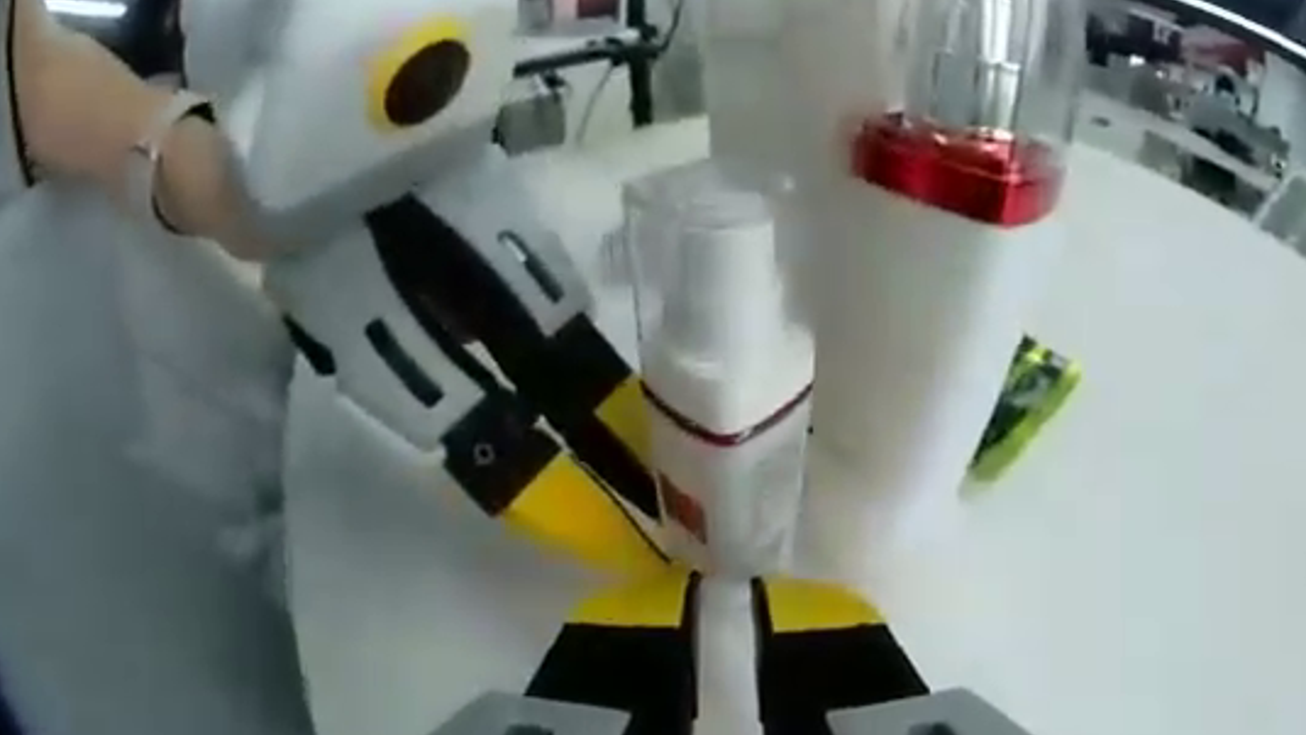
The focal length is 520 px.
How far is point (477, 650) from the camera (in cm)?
12.5
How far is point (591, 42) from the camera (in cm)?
54.7
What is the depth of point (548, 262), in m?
0.15
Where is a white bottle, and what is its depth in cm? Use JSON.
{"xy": [726, 355], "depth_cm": 8.4}
